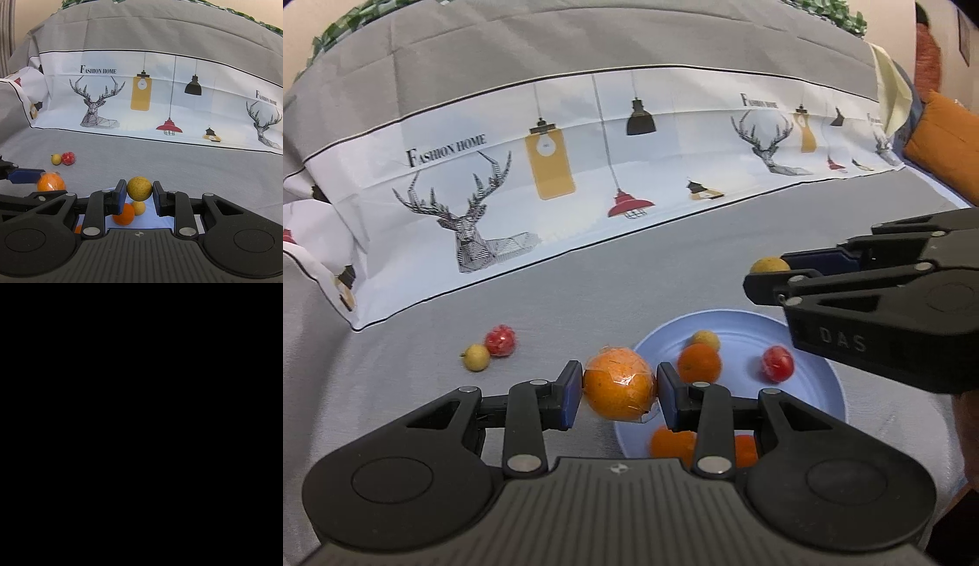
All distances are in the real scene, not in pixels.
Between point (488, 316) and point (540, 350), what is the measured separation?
0.279 ft

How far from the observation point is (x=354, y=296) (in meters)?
0.350

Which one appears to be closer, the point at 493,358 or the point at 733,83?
the point at 493,358

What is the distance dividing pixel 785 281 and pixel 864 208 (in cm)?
56.6

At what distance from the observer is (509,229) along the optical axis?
0.466 metres

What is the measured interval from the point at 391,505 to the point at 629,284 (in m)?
0.348

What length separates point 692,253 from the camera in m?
0.418

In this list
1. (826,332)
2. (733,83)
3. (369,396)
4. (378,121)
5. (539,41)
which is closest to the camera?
(826,332)

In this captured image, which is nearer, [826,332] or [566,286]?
[826,332]

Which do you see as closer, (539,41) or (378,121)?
(378,121)

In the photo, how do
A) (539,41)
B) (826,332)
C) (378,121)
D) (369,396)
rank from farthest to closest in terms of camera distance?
(539,41)
(378,121)
(369,396)
(826,332)

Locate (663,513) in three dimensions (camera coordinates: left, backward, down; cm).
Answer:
(-0.7, -4.7, 3.9)

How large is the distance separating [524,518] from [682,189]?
1.850 ft

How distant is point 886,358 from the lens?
0.069 meters

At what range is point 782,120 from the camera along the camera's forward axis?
1.968 ft

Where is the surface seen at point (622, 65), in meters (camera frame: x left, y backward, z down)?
(-0.002, -0.451, -0.382)

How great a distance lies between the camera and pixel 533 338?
32.5 cm

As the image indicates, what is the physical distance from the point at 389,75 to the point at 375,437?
0.541m

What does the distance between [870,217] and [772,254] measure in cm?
29.8

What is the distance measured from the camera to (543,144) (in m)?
0.468

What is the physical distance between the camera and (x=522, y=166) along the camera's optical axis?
46.7cm

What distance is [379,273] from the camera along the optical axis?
395 millimetres

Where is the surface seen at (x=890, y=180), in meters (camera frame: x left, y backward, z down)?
(-0.759, -0.639, -0.313)
